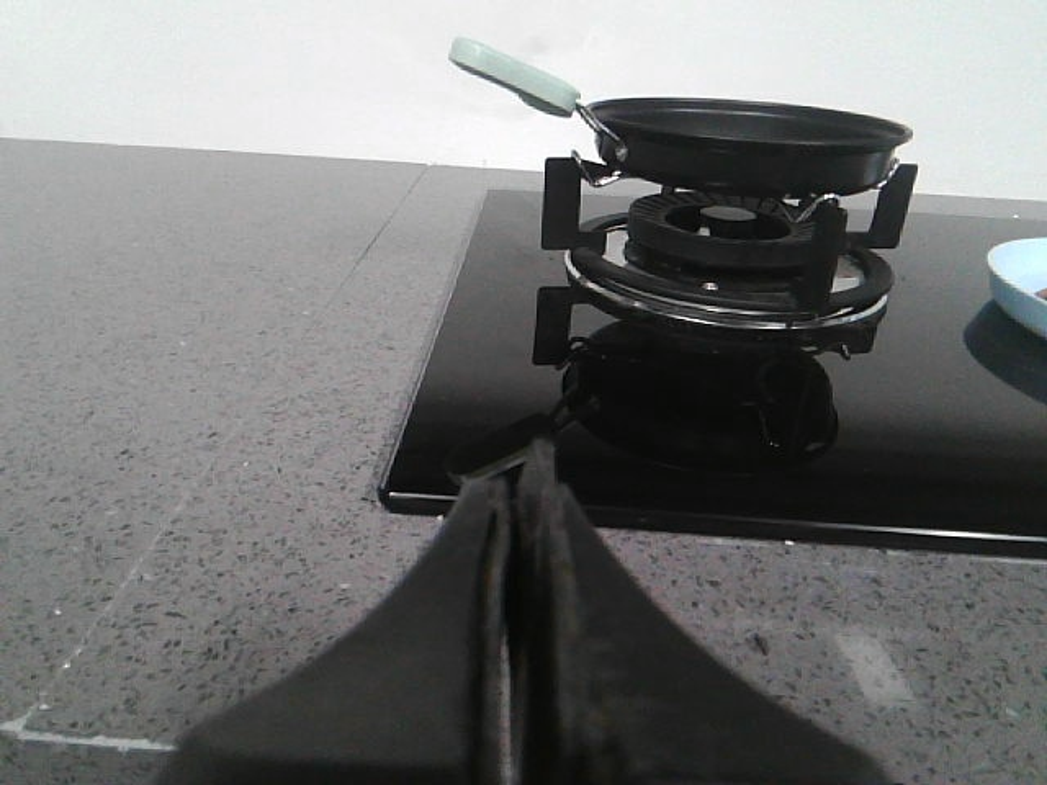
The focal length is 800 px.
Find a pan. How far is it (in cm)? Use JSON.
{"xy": [746, 159], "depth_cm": 35.1}
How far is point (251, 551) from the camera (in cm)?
23.0
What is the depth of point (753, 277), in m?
0.406
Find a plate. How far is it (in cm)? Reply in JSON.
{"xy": [1020, 260], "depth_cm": 45.0}
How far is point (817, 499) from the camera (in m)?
0.260
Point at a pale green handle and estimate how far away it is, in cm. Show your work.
Pixel: (540, 89)
Endpoints: (452, 45), (575, 106)
Size in the image = √((575 − 452)² + (106 − 45)²) = 137 px
Real size ≈ 6.2 cm
Distance = focal length × real size ÷ size in the image = 800 × 6.2 ÷ 137 = 36.2 cm
